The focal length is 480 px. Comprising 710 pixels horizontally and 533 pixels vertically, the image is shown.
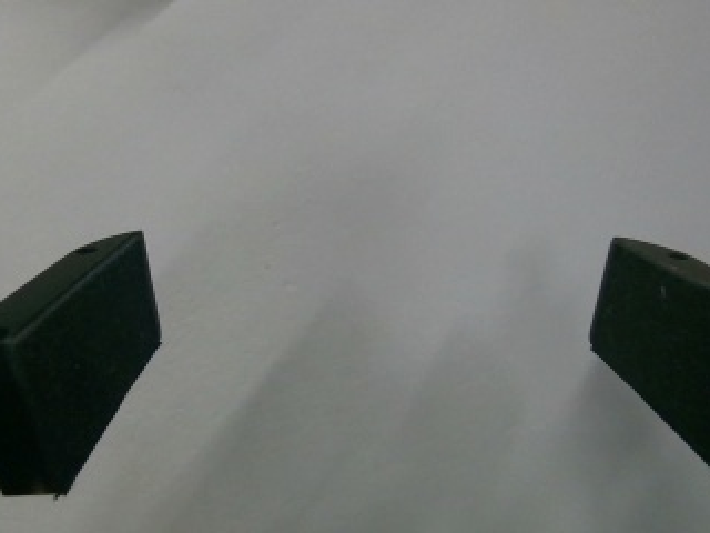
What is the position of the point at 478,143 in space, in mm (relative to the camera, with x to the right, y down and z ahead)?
(39, -39, 154)

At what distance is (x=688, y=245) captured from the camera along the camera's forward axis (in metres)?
0.129

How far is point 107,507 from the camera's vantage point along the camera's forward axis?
12.2 cm

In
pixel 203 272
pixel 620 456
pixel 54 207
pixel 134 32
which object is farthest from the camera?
pixel 134 32

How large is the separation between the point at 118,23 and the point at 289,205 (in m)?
0.139

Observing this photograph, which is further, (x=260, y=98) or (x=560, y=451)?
(x=260, y=98)

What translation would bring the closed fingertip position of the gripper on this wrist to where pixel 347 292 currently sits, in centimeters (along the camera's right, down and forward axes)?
(-0.9, 0.5, 2.6)

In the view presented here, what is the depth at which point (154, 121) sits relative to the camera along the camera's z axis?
181 mm

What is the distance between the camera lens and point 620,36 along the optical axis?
16.5cm

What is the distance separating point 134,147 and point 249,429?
115 mm

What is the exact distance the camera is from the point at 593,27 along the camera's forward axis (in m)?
0.168

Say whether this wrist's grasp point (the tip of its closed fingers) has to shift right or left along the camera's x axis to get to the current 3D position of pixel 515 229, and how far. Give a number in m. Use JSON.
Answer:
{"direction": "right", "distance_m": 0.039}

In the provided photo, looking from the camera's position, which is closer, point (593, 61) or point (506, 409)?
point (506, 409)

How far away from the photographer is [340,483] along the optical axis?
0.381ft

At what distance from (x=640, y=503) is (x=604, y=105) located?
114mm

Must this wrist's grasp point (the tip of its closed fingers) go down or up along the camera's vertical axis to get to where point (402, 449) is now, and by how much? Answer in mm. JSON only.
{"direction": "down", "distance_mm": 43}

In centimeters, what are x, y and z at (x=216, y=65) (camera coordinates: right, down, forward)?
(-5.5, -8.0, 19.0)

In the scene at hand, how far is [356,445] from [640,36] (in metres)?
0.161

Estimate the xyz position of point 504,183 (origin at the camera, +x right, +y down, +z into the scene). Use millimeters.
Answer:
(45, -25, 146)

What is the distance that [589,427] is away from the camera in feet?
0.373

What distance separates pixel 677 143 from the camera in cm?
14.3

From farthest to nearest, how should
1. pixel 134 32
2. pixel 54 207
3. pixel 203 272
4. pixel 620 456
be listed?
pixel 134 32, pixel 54 207, pixel 203 272, pixel 620 456

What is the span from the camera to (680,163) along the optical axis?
0.461ft

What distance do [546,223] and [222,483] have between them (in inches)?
4.40

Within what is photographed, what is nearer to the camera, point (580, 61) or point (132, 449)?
point (132, 449)

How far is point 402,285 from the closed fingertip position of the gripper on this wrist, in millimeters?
26

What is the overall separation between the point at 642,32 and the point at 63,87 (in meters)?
0.224
